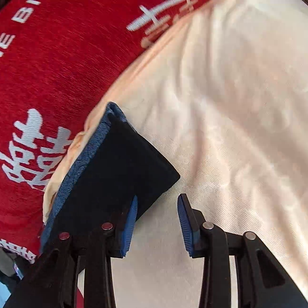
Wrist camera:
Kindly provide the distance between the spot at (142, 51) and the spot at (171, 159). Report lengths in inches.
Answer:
8.7 in.
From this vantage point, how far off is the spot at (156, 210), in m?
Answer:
0.168 m.
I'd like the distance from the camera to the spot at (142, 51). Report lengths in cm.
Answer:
23.3 cm.
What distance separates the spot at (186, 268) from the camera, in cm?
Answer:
12.9 cm.
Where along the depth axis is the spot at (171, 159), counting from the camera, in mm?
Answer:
173 mm.
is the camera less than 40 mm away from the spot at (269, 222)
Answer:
No.
